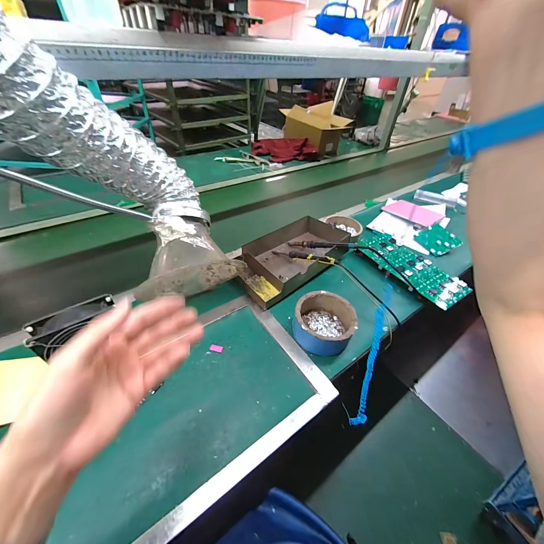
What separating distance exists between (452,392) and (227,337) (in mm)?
1177

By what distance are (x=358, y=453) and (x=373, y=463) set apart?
0.063 m

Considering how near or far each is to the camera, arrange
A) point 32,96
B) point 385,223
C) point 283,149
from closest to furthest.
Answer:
point 32,96 → point 385,223 → point 283,149

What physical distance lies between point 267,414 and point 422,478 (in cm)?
101.1

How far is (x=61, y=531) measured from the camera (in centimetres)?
30.5

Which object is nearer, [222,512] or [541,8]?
[541,8]

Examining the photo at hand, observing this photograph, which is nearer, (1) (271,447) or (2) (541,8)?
(2) (541,8)

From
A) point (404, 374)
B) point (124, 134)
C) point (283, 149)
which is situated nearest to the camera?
point (124, 134)

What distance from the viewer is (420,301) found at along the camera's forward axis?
24.28 inches

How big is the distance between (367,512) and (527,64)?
4.182 ft

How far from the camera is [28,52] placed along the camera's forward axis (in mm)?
258

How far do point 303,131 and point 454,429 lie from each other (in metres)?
1.742

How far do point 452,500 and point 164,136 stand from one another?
249.9 centimetres

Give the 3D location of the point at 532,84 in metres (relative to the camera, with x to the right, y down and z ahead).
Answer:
(0.172, -0.124, 0.164)

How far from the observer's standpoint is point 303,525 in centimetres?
42.5

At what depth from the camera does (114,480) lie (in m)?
0.349

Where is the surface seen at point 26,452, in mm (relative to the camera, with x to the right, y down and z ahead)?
(-155, 114, 157)

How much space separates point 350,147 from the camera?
1.779 metres

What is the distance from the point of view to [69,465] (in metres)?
0.173

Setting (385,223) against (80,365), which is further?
(385,223)

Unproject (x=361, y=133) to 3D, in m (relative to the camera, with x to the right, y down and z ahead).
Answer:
(0.628, -0.973, 1.746)

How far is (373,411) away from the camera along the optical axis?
116.1cm

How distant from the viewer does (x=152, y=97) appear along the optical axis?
1.629 metres
